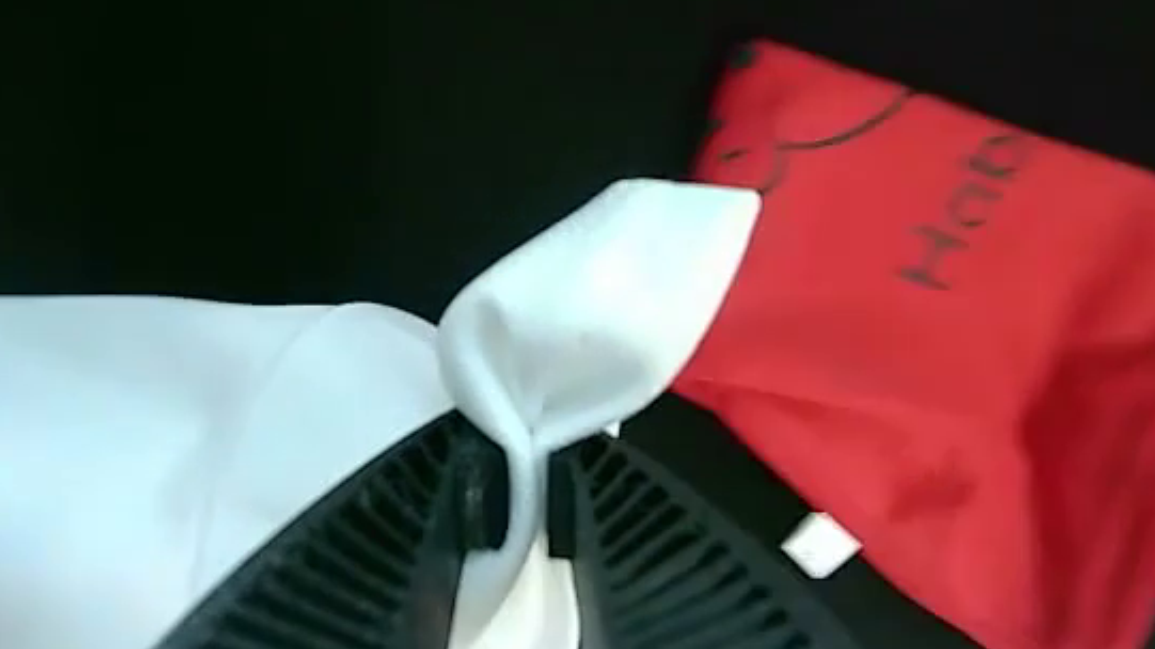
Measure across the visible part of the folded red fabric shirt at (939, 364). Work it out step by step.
Actual span ≈ 14.1 cm
Edges: (864, 552), (1031, 135)
Apparent span = √((1031 − 864)² + (552 − 135)²) = 449 px
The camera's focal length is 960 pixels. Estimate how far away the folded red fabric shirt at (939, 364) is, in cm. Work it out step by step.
Depth = focal length × actual span ÷ apparent span = 960 × 14.1 ÷ 449 = 30.1 cm
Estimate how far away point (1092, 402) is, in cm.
29.1
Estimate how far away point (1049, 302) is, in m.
0.30
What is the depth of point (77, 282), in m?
0.28
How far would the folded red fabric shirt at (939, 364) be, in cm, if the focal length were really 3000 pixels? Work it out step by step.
Depth = focal length × actual span ÷ apparent span = 3000 × 14.1 ÷ 449 = 94.2 cm
